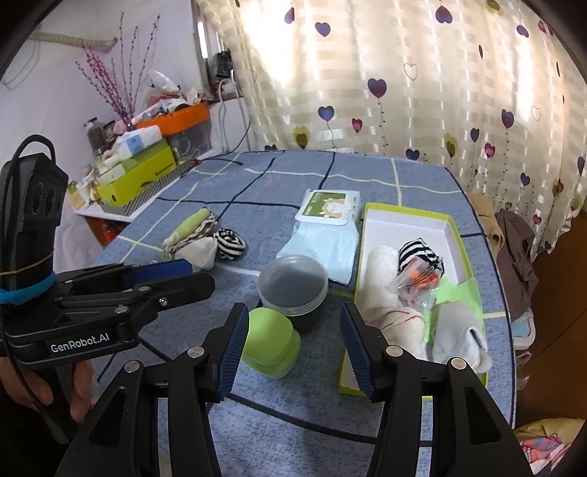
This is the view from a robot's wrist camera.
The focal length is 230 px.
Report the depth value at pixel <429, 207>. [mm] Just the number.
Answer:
376
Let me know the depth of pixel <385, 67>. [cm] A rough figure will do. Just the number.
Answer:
44
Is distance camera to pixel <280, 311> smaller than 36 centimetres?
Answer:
Yes
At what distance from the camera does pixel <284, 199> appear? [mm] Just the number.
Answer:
439
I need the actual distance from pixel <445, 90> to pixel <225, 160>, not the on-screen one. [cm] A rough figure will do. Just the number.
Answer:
72
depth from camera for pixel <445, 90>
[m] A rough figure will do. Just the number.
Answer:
0.41
